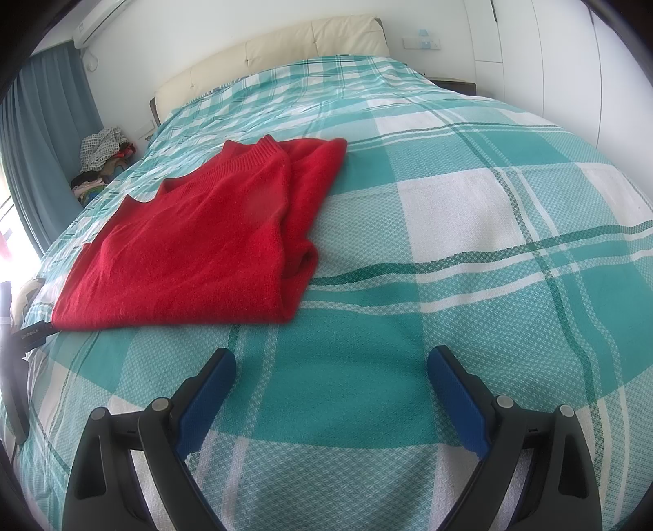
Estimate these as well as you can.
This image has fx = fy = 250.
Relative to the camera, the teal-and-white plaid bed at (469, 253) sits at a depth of 0.114 m.
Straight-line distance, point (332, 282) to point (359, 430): 0.072 m.
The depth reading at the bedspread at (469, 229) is 0.124 m.
